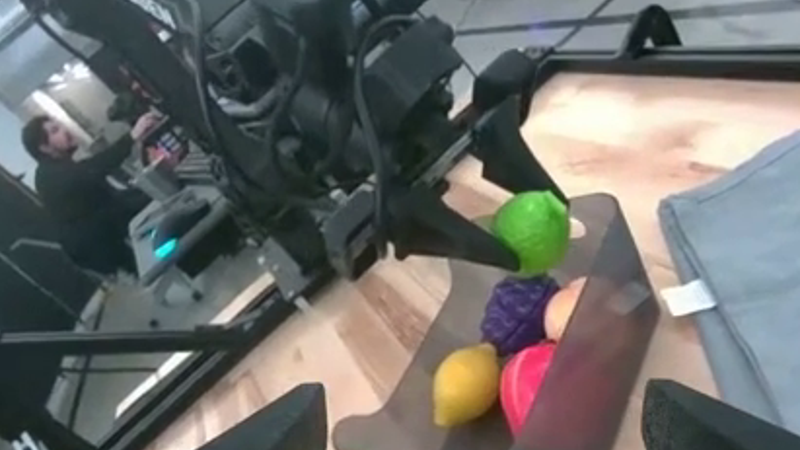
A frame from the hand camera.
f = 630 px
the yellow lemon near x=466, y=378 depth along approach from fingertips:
26.8 cm.
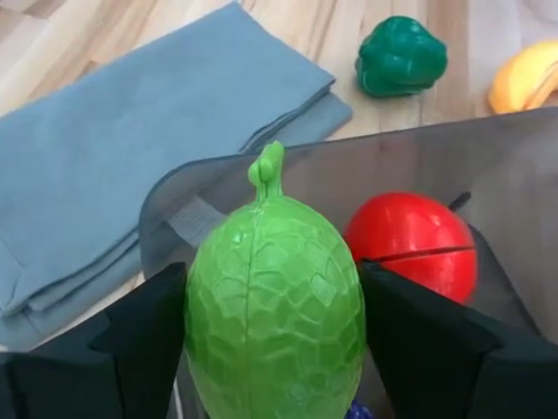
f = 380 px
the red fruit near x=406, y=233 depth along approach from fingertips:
4.7 cm.
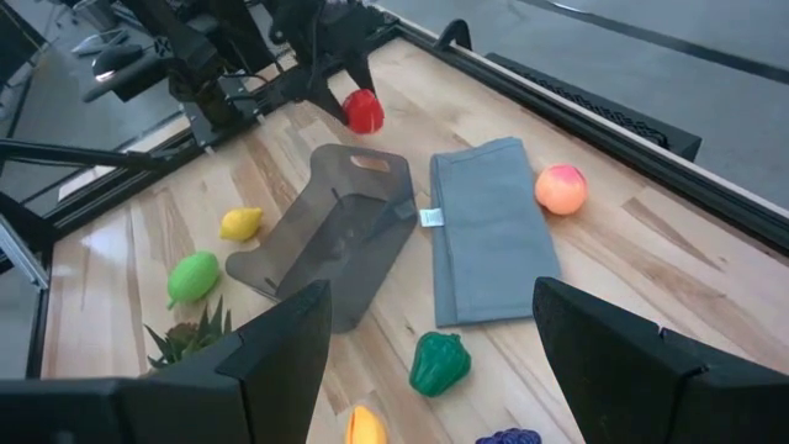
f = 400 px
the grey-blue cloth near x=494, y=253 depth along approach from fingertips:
27.8 cm.
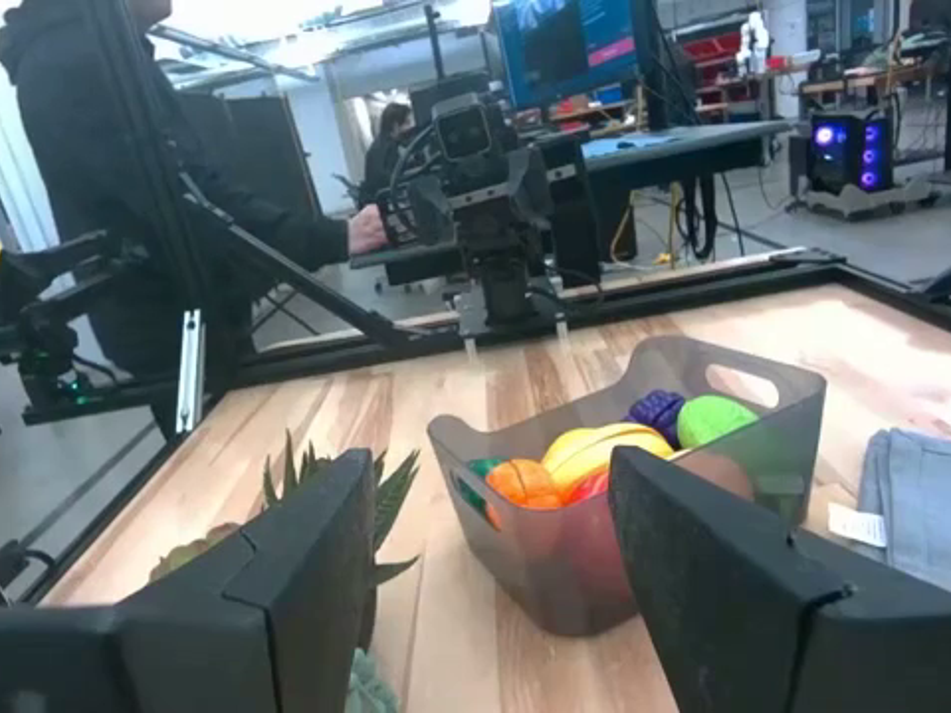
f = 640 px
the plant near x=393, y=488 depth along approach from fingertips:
16.6 cm.
